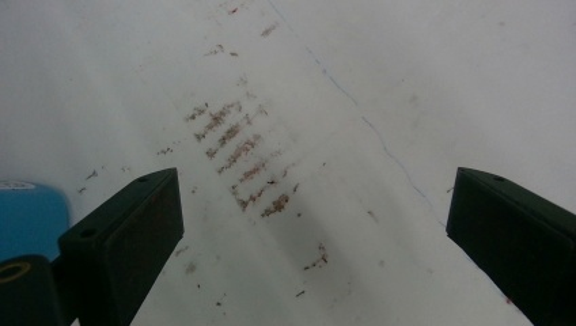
How far is the point at (533, 182) located from the bottle at (30, 218), in cm? Reply in plain English.
=> I get 23.6cm.
Straight-line distance, the point at (88, 207) to the point at (497, 224), in cm? Reply in plain English.
=> They're about 18.4cm apart.
From this vantage point, how far off is the bottle at (30, 218), in cm? Reply in plain English.
=> Maybe 13.6cm.
Depth estimate for the point at (497, 224), please. [cm] Reply in plain English.
=> Depth: 7.4cm.
What is the distance between the point at (84, 53) and the point at (409, 80), measured point to point, in cm? Reply in plain English.
=> Somewhere around 18.6cm.
Compare the point at (533, 182) with the point at (88, 207): which one is closer to the camera? Reply in plain English.
=> The point at (533, 182) is nearer the lens.
How far are the point at (294, 226) and the point at (163, 150) from each other, in cm? Reply in plain English.
=> I'd say 8.2cm.
Relative to the camera, is the point at (84, 53) nearer than the point at (294, 226)? Return a boolean.
=> False
